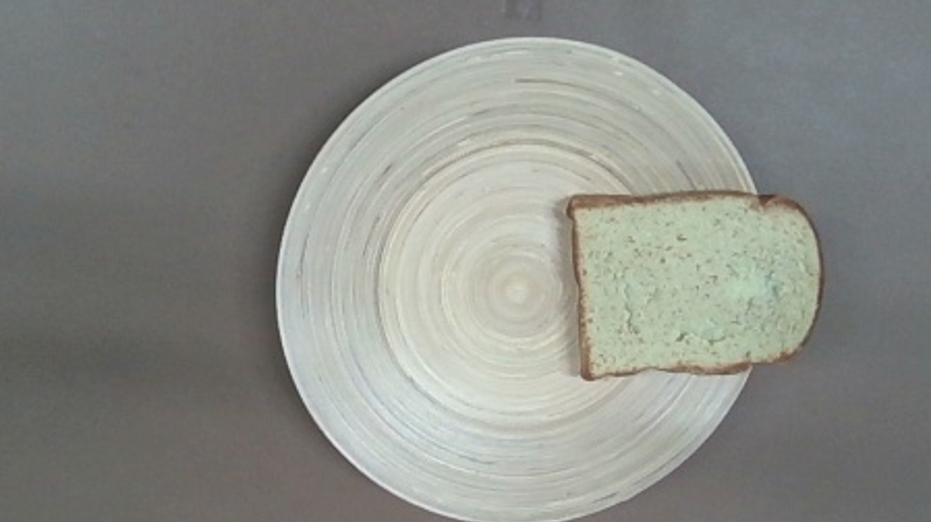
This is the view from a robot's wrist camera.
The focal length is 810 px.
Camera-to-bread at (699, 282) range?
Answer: around 47.8 centimetres
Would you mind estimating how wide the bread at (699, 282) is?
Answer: around 13.9 centimetres
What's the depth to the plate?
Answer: around 51.2 centimetres
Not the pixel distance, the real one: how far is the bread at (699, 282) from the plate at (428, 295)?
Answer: around 16.6 centimetres
